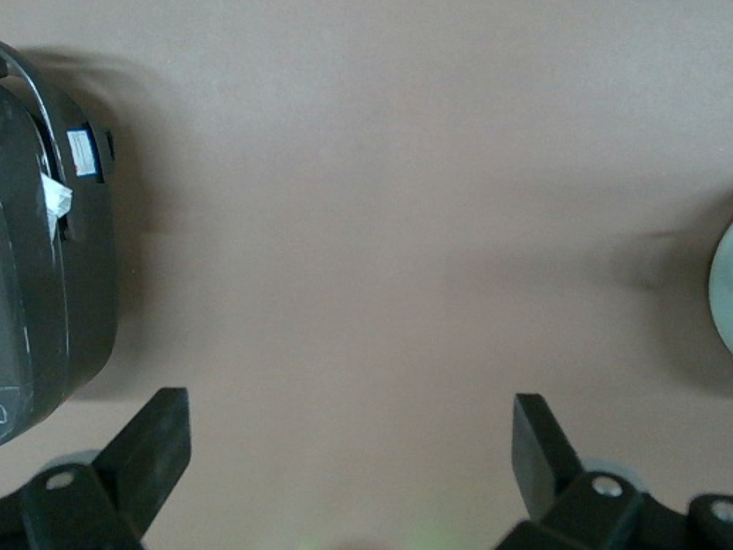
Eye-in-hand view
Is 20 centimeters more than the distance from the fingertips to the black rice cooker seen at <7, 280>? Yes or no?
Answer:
no
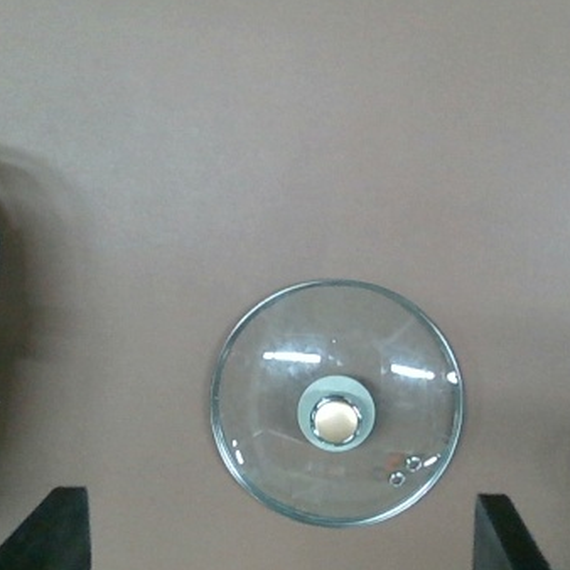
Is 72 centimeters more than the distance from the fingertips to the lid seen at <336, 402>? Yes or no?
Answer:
yes
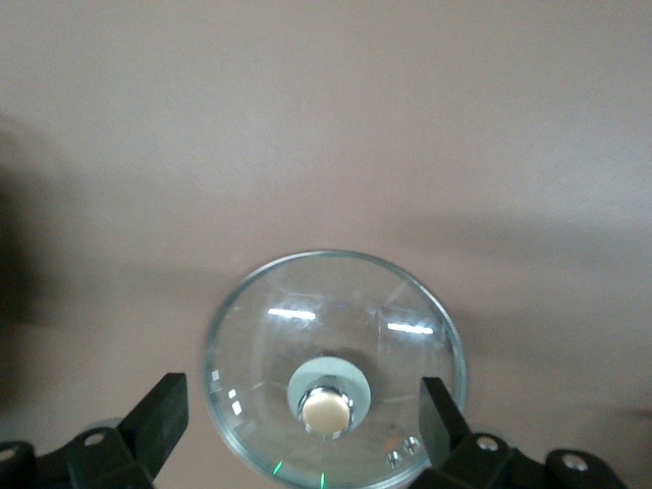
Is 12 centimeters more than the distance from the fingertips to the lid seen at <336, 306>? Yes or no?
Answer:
no
